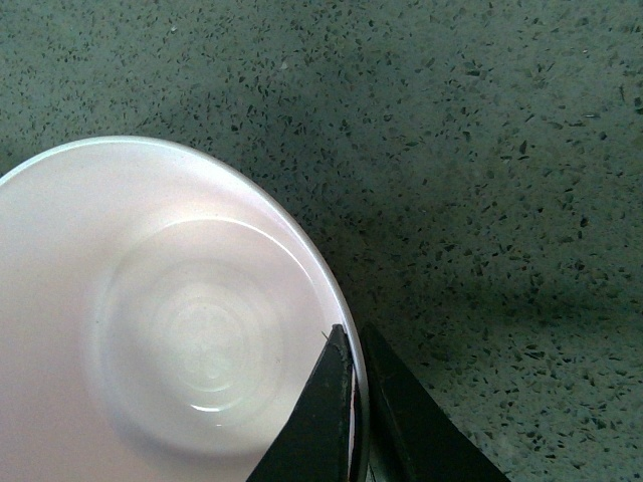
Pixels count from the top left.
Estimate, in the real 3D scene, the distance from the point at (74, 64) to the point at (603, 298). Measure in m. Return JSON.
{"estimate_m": 0.234}

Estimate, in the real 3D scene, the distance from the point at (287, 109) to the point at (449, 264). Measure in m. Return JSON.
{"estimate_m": 0.081}

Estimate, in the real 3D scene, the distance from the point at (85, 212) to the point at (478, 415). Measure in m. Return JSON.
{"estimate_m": 0.136}

